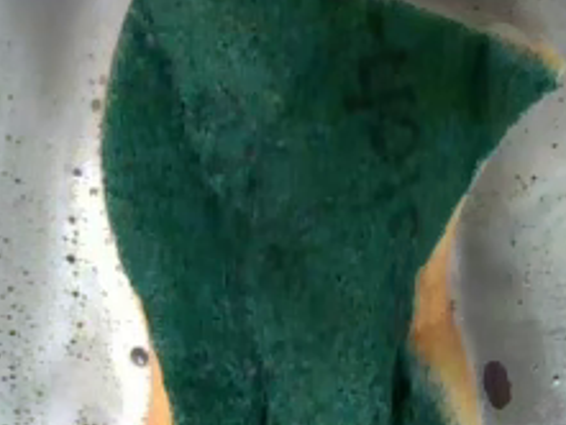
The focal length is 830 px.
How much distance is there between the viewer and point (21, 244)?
160mm

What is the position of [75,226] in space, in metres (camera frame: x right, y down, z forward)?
(-0.039, 0.003, 0.159)

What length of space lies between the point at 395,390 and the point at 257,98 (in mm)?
53

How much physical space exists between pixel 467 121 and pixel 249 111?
1.31 inches

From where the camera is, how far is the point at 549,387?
0.173 metres

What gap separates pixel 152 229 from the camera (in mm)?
128

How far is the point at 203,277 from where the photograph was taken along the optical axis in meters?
0.129

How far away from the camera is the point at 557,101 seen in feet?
0.517

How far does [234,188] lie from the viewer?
0.410ft

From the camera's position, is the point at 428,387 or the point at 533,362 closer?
the point at 428,387

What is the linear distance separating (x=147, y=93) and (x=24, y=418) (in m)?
0.081

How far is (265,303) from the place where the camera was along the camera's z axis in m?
0.129

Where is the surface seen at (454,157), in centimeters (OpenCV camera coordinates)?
(2.7, -0.8, 12.8)

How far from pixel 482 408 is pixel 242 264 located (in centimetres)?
7.5

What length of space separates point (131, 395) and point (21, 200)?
1.74 inches

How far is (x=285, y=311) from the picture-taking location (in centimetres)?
13.0

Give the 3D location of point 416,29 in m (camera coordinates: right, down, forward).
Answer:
(0.020, -0.027, 0.123)

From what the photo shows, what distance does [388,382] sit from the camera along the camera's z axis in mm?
135
